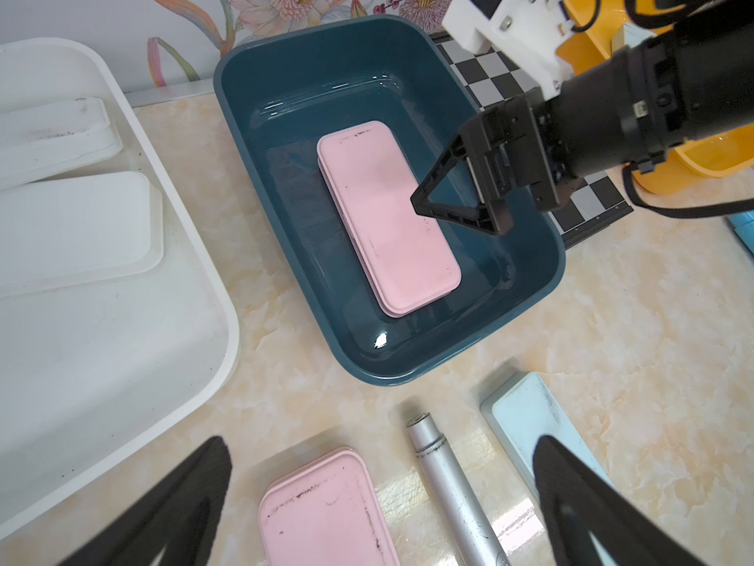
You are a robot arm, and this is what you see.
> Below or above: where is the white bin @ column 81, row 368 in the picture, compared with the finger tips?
above
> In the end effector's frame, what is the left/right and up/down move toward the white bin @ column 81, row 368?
10.2 in to the left and 4.0 in down
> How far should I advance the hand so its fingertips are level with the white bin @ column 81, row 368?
5.8 in
